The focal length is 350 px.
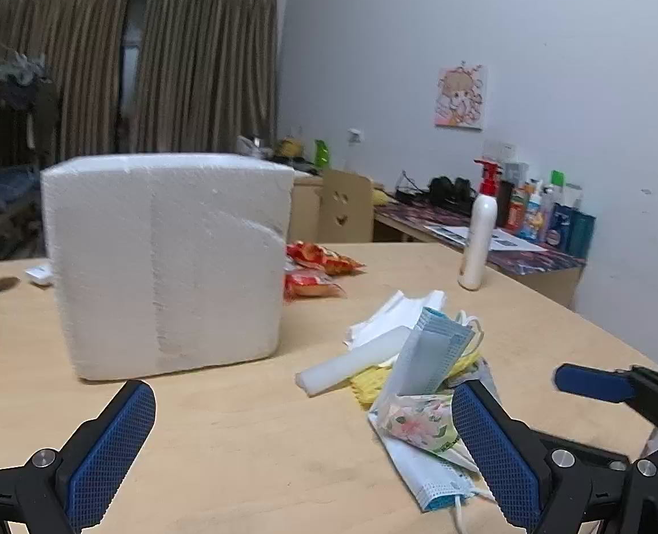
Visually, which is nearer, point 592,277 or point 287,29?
point 592,277

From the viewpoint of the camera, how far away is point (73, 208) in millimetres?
174

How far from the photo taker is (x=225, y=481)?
0.556ft

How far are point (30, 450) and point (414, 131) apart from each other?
187.9cm

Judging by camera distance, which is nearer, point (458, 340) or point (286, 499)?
point (286, 499)

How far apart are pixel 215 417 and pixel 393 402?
12.1 cm

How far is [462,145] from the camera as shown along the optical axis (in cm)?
143.2

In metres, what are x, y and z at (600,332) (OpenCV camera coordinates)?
(0.437, 0.098, 0.432)

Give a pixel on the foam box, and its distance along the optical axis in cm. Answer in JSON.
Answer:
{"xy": [167, 265], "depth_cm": 22.0}

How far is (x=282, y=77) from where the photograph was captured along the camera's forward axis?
330.0cm

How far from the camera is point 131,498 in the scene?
140 mm

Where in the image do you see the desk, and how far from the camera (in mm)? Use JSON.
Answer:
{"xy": [244, 482], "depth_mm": 172}

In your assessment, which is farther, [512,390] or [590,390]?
[512,390]

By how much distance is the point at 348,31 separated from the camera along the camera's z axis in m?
2.14

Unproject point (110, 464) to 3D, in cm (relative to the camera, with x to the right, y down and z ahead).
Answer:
(-5.5, 5.0, 6.7)

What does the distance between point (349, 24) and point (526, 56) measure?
5.094ft

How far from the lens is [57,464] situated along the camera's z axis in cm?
5.3

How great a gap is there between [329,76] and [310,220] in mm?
1394

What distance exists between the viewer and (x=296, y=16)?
2895mm
